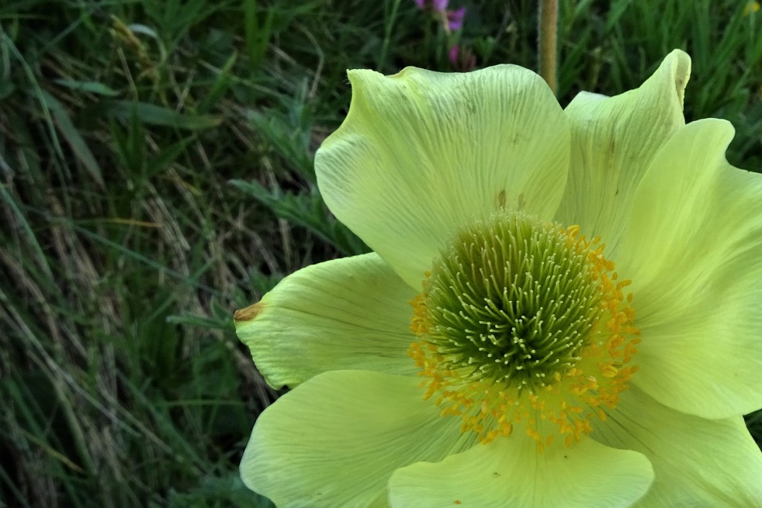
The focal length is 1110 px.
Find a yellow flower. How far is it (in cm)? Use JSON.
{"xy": [526, 343], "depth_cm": 11.0}
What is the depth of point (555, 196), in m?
0.115
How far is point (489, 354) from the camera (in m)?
0.111
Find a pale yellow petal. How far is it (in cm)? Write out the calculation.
Pixel: (720, 274)
Edge pixels: (720, 120), (720, 417)
Apparent span = 417 - 120 = 297 px
True span: about 2.8 cm
Depth = focal length * true span / apparent span = 1110 * 2.8 / 297 = 10.5 cm
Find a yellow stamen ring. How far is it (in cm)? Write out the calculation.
Pixel: (524, 330)
Edge pixels: (456, 235), (591, 428)
Apparent span = sqrt((591 - 456)^2 + (428 - 235)^2) = 236 px
True span: about 2.4 cm
Depth = focal length * true span / apparent span = 1110 * 2.4 / 236 = 11.3 cm
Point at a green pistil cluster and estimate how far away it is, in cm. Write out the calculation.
Pixel: (513, 301)
Edge pixels: (428, 336), (591, 268)
Apparent span = sqrt((591 - 428)^2 + (336 - 268)^2) = 177 px
True span: about 1.8 cm
Depth = focal length * true span / apparent span = 1110 * 1.8 / 177 = 11.3 cm
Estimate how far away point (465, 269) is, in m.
0.110
